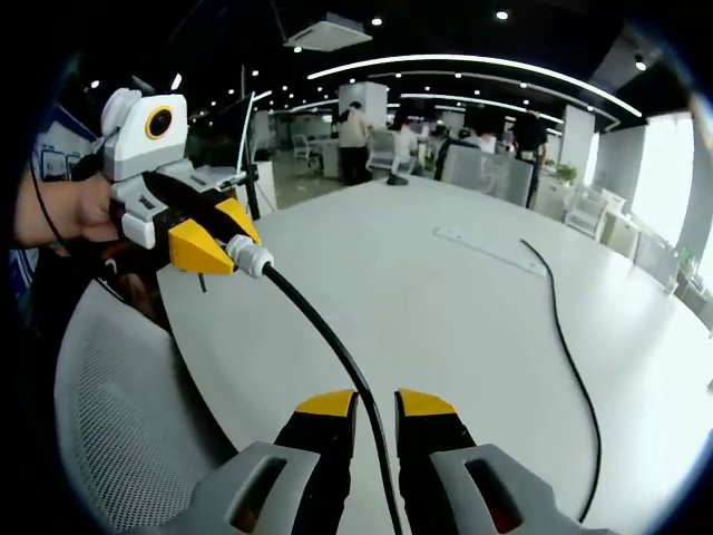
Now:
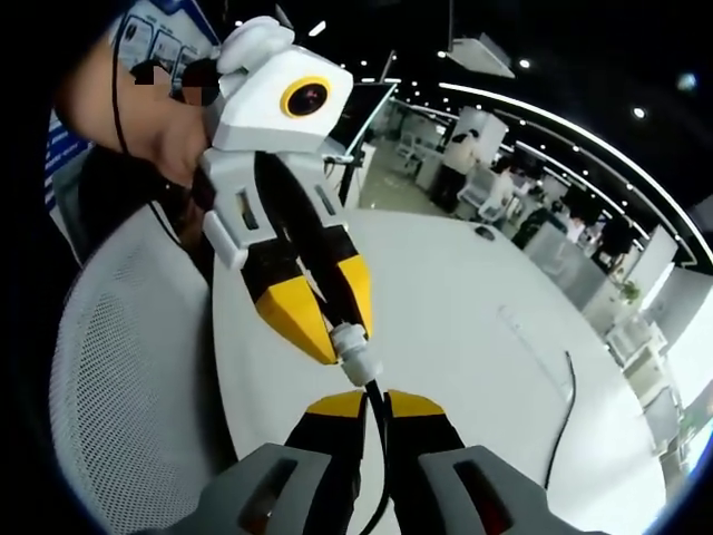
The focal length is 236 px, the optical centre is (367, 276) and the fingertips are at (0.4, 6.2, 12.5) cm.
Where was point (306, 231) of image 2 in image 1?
[190, 200]
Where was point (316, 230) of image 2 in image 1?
[196, 196]
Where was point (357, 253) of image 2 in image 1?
[230, 199]
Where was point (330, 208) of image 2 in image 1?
[202, 182]
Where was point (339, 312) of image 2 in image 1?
[227, 235]
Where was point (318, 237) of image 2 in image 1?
[198, 200]
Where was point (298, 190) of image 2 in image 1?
[176, 182]
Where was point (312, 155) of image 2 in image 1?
[180, 161]
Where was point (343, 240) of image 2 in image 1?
[216, 193]
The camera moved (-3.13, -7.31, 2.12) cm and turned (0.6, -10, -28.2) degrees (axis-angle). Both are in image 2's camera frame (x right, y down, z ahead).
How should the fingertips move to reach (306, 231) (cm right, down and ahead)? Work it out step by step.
Match in image 1: (190, 200)
Lens distortion: too large to triangulate
Depth by eye ~ 13.5 cm
Right of the camera ~ -3.6 cm
Down from the camera ~ -2.7 cm
From the fingertips = (right, down, depth) - fingertips = (-3.6, -2.7, 13.5) - (0.4, 6.2, 12.5) = (-4.0, -8.9, 1.0) cm
Would closing now pinch that exact spot? no
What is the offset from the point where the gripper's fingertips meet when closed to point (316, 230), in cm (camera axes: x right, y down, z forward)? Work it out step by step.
Match in image 1: (196, 196)
Lens distortion: too large to triangulate
Depth by eye ~ 13.2 cm
Right of the camera = (x - centre x) * depth / focal length = (316 - 367) * 13.2 / 236 = -2.9 cm
Down from the camera = (y - centre y) * depth / focal length = (230 - 276) * 13.2 / 236 = -2.6 cm
From the fingertips = (right, down, depth) - fingertips = (-2.9, -2.6, 13.2) - (0.4, 6.2, 12.5) = (-3.3, -8.8, 0.7) cm
Would closing now pinch that exact spot? no
